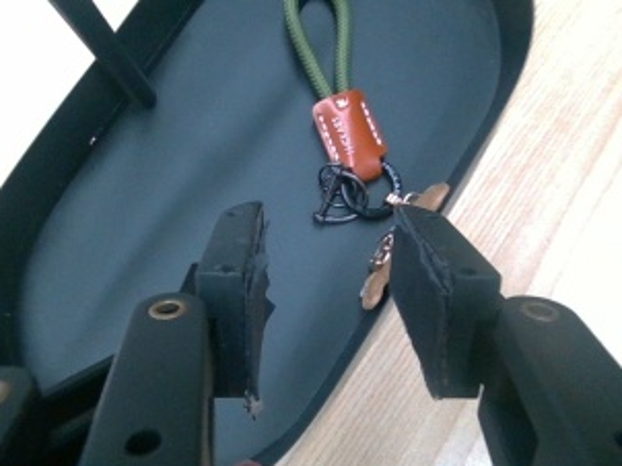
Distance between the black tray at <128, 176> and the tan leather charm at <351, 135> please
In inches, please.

4.1 in

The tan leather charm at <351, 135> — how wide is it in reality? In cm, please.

It's about 2.6 cm across.

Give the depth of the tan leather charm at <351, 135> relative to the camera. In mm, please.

I'd estimate 197 mm.

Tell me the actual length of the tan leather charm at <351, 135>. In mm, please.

I'd put the tan leather charm at <351, 135> at 41 mm.

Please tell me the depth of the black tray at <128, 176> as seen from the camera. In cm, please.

Estimated at 20.9 cm.

